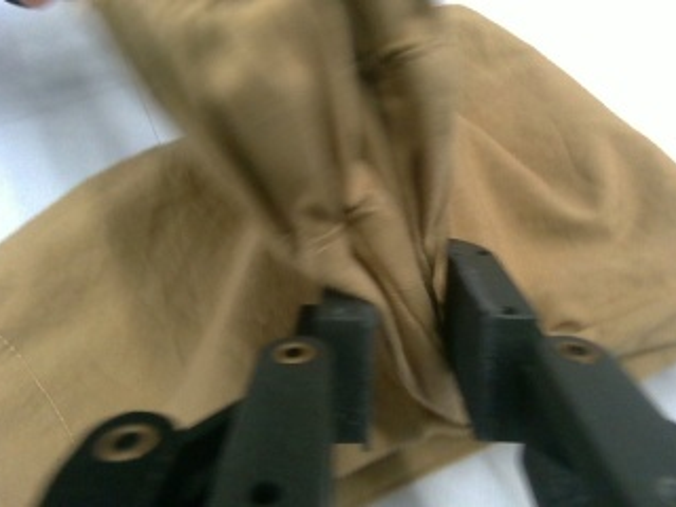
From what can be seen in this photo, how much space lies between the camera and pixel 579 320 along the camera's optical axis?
103 mm

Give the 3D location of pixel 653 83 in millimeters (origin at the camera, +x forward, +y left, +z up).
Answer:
(215, -155, 84)

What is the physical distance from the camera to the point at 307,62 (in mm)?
92

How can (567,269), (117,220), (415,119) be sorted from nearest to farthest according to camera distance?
(415,119), (567,269), (117,220)

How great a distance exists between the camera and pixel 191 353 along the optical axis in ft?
0.458

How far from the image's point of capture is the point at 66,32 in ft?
0.907

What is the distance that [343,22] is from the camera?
9.2cm

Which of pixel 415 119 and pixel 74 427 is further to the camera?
pixel 74 427

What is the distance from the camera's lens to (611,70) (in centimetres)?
22.3

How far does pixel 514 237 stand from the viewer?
5.02 inches

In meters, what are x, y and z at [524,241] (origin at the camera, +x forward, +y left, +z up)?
(0.126, -0.052, 0.003)

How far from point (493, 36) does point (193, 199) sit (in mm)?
127

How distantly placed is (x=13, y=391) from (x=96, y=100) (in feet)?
0.519

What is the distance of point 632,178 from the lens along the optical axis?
0.393 feet

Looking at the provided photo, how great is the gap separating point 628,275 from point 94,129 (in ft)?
0.757

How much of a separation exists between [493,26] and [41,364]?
0.643ft

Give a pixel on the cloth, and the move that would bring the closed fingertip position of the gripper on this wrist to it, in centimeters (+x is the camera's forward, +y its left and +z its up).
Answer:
(341, 191), offset (-2.3, 1.5, 1.8)

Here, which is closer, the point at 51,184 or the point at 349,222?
the point at 349,222
